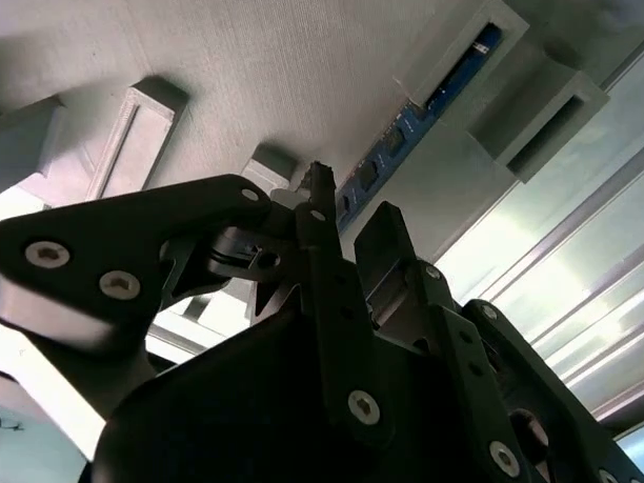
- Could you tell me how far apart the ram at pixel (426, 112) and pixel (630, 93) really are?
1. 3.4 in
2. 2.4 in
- 1
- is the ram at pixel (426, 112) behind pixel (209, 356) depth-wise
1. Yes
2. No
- 1
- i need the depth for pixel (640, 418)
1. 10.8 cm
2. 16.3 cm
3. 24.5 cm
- 3
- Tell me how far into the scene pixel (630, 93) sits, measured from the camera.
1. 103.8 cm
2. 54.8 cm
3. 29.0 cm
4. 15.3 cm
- 4
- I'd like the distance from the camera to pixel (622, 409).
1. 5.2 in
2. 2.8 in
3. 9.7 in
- 3
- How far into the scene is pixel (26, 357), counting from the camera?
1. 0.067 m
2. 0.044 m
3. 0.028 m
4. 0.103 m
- 1
